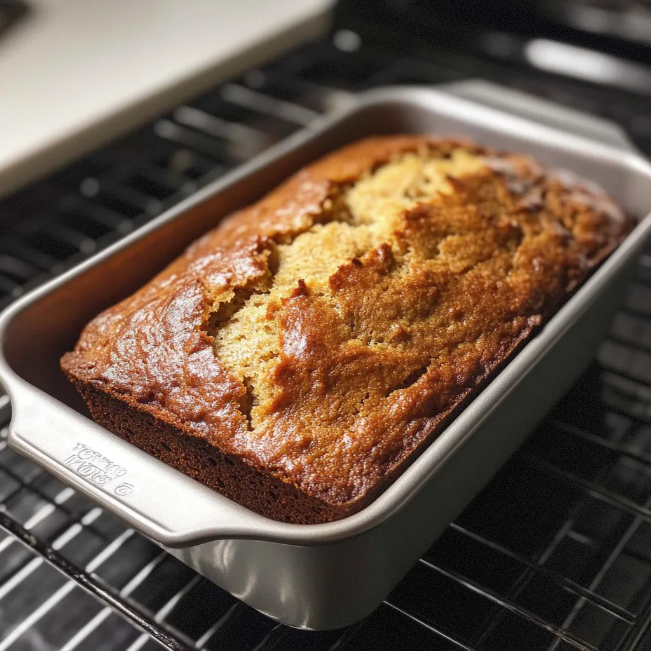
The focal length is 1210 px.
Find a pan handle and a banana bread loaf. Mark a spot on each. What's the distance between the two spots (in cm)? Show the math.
Pan handle: pixel (130, 478), depth: about 34.9 cm
Banana bread loaf: pixel (343, 320), depth: about 40.1 cm
Difference in the image plane: about 7.7 cm
Depth difference = 40.1 - 34.9 = 5.2 cm
Total distance = sqrt(difference in the image plane^2 + depth difference^2) = sqrt(7.7^2 + 5.2^2) = 9.3 cm
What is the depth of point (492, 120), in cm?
52.1
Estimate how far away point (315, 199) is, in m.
0.459
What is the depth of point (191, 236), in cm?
47.0
